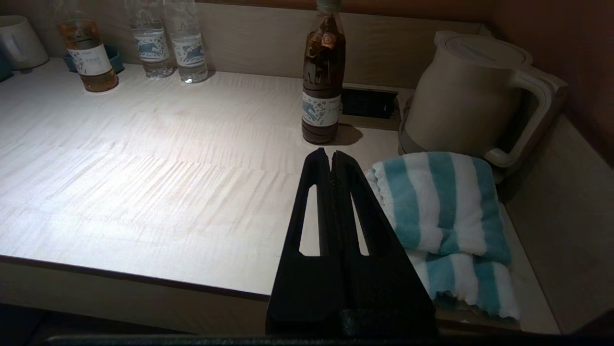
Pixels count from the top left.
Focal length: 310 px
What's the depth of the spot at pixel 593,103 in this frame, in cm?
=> 33.2 cm
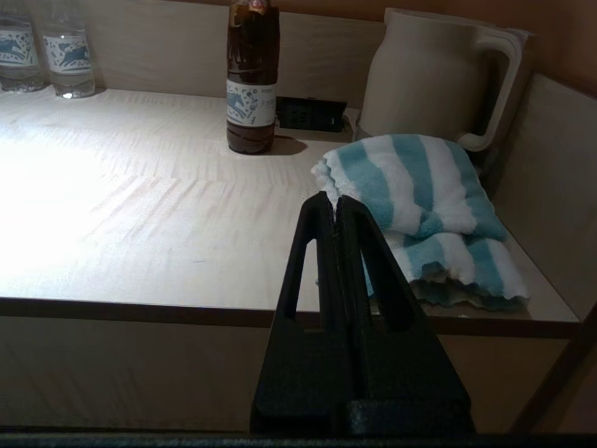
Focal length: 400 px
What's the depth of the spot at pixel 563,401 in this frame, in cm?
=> 36.0 cm
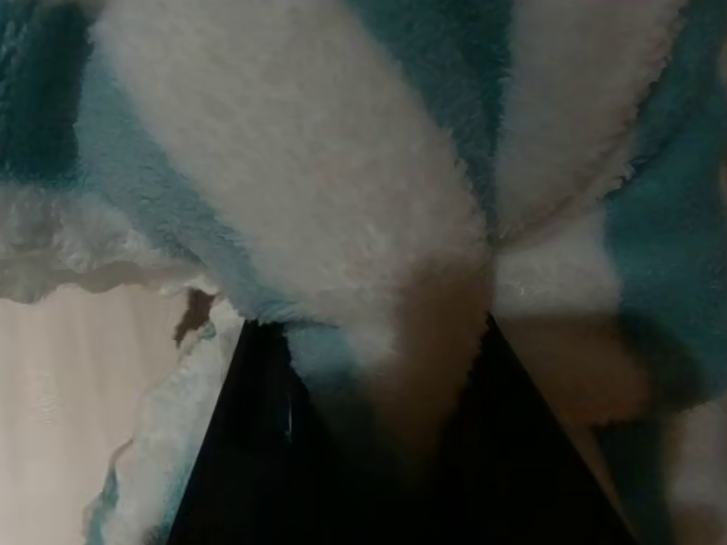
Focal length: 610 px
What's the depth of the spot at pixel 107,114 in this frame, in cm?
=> 8.5 cm
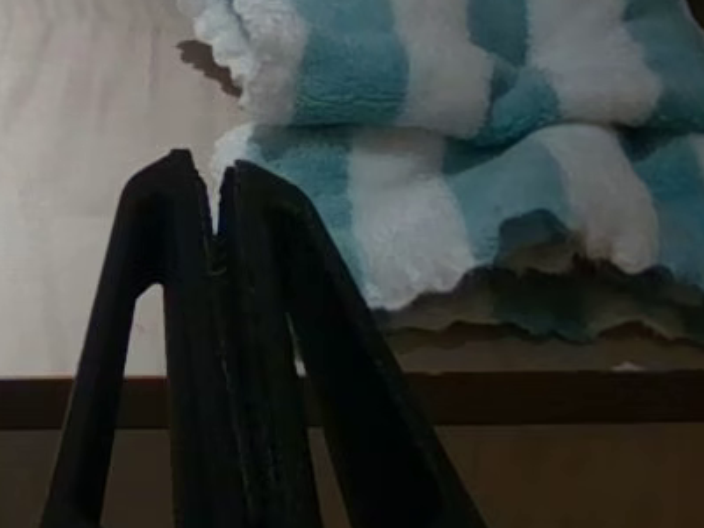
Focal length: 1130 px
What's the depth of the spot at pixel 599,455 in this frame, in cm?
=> 33.7 cm
